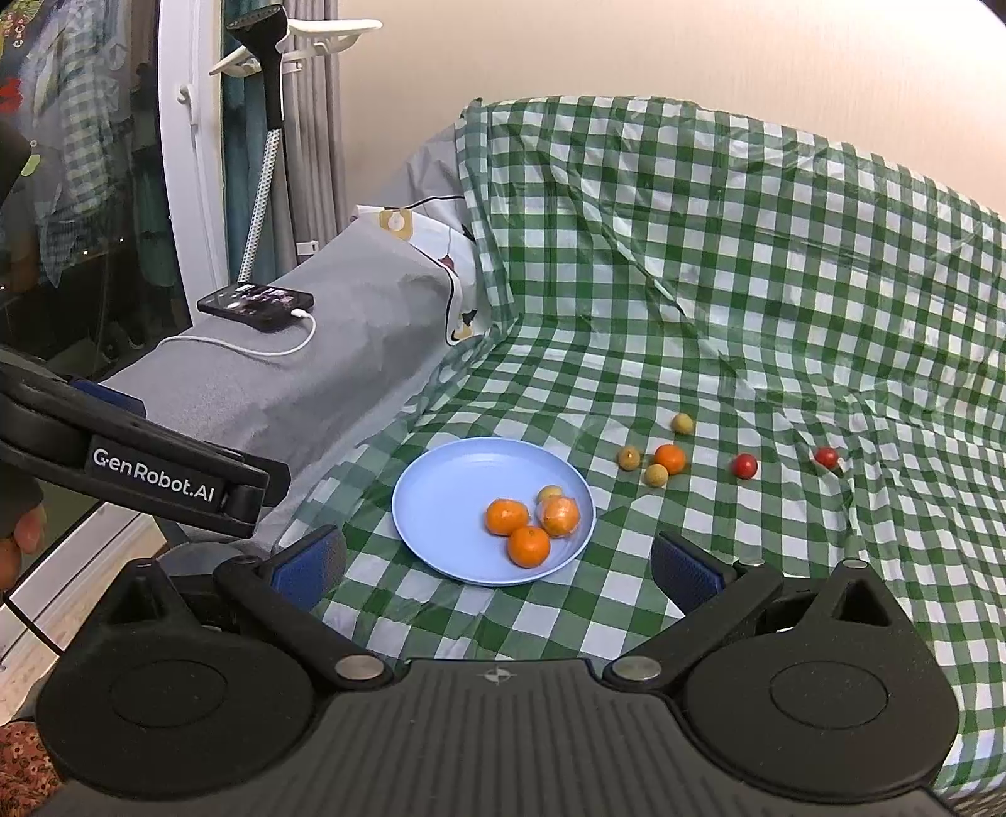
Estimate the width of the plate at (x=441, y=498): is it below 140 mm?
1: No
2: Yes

1

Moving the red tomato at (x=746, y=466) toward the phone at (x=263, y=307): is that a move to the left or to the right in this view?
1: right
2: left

2

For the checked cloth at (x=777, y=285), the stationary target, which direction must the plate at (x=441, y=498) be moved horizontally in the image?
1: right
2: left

1

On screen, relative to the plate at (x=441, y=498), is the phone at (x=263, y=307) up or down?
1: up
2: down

1

